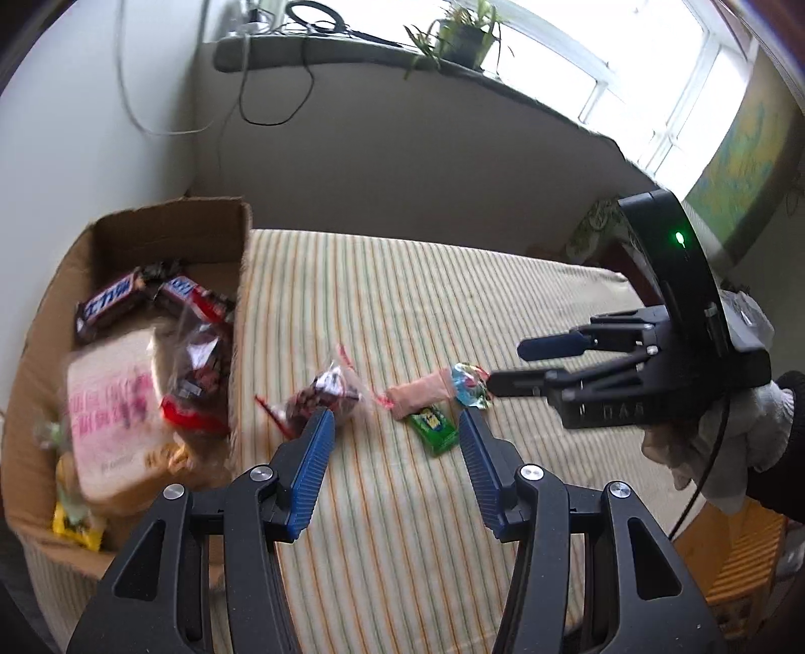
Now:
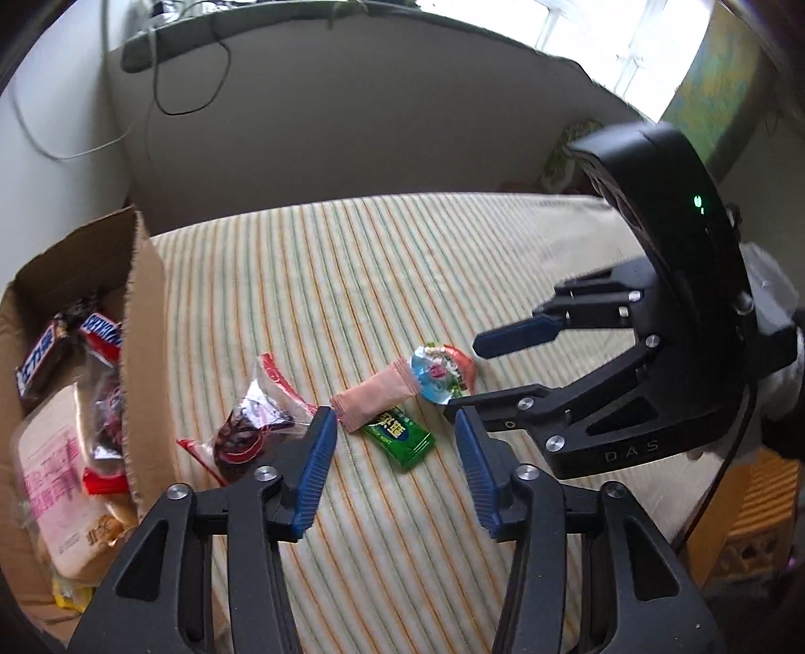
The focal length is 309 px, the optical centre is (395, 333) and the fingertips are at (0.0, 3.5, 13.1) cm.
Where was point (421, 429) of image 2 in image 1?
[451, 426]
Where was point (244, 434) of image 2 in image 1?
[325, 397]
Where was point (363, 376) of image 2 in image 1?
[411, 378]
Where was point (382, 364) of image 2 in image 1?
[426, 372]
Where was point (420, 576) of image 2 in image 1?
[435, 545]
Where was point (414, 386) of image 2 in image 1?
[452, 390]
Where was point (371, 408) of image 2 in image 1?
[416, 402]
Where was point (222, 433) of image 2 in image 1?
[306, 394]
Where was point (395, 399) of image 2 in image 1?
[436, 398]
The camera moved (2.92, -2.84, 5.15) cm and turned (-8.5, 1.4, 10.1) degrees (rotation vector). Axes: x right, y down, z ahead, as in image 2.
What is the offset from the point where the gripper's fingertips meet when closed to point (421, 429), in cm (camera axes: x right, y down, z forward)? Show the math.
Match in image 1: (451, 426)
Lens distortion: small
Corrected for the turn = (451, 426) rotated by (8.5, -1.4, -10.1) degrees = (453, 368)
Parallax in y = 368 − 429 = -61 px
Pixels from centre = 368 − 333 = 35 px
Depth = (focal length × move down − pixels from centre × move ahead) / parallax = (309 × (-2.84) − 35 × 5.15) / (-61) = (-877.56 − 180.25) / (-61) = -1057.81 / (-61) = 17.3 cm
Right of the camera ≈ 1.5 cm
Down from the camera ≈ 5.7 cm
From the fingertips = (right, down, depth) − fingertips = (1.5, 5.7, 17.3) − (0.0, 3.5, 13.1) = (1.5, 2.2, 4.2) cm
Between the fingers? no
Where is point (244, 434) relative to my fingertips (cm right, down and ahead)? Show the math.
Match in image 1: (325, 397)
Lens distortion: too large to triangulate
Depth by eye ≈ 12.9 cm
Right of the camera ≈ -7.2 cm
Down from the camera ≈ 4.8 cm
From the fingertips = (right, down, depth) − fingertips = (-7.2, 4.8, 12.9) − (0.0, 3.5, 13.1) = (-7.2, 1.3, -0.2) cm
Between the fingers? no
